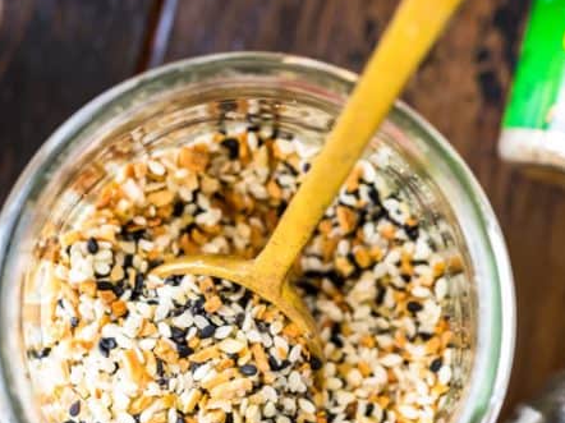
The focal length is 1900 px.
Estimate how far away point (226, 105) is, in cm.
36.1
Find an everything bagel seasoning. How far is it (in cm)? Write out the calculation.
Position in the image: (226, 350)
Endpoints: (27, 297), (449, 373)
Size in the image = √((449 − 27)² + (373 − 297)²) = 429 px
True size ≈ 7.8 cm
Distance from the camera = focal length × true size / size in the image = 1900 × 7.8 / 429 = 34.5 cm
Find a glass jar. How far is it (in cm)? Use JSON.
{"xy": [309, 119], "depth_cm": 36.1}
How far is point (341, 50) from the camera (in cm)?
38.5
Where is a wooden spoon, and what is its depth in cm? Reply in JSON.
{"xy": [376, 90], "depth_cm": 29.6}
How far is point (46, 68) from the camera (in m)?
0.39
